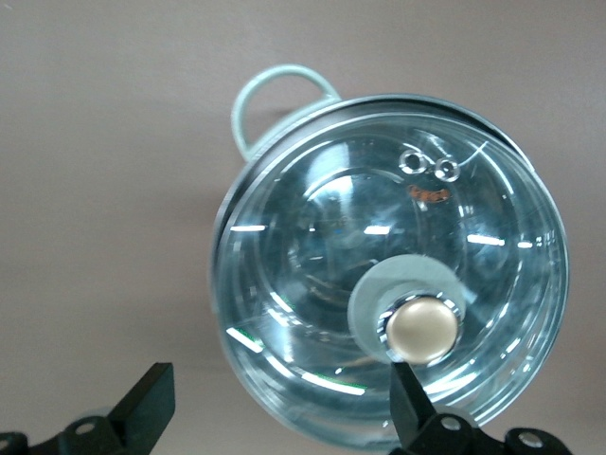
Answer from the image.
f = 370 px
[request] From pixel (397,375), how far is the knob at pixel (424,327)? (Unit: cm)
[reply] 6.1 centimetres.
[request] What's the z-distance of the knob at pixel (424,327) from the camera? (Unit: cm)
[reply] 19.1 centimetres.
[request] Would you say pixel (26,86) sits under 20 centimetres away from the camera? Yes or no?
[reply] No.
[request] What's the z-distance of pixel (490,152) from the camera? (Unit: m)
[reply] 0.242 metres.
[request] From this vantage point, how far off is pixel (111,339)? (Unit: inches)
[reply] 15.4 inches.
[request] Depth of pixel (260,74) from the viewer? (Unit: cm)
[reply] 33.8 centimetres.
